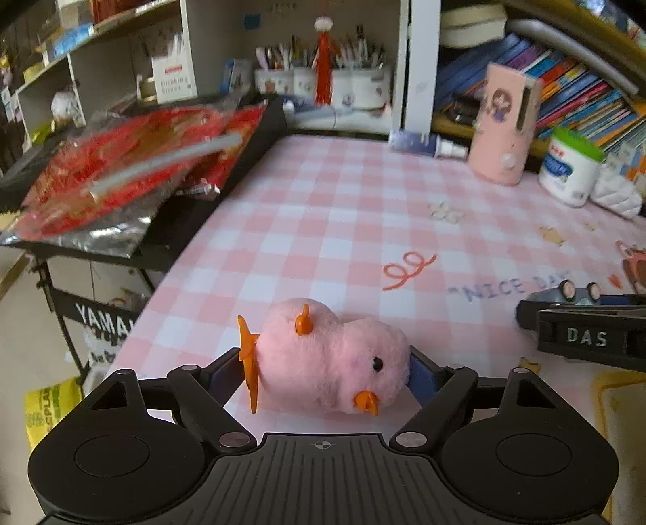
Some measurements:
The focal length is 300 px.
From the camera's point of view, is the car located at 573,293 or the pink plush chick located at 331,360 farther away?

The car

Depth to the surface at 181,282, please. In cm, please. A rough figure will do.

24 centimeters

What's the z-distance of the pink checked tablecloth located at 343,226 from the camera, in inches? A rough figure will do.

11 inches

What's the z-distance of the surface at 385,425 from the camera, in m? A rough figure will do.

0.16 meters

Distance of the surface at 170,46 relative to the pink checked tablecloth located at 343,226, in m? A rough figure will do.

0.64 meters

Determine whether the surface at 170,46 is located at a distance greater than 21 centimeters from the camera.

Yes

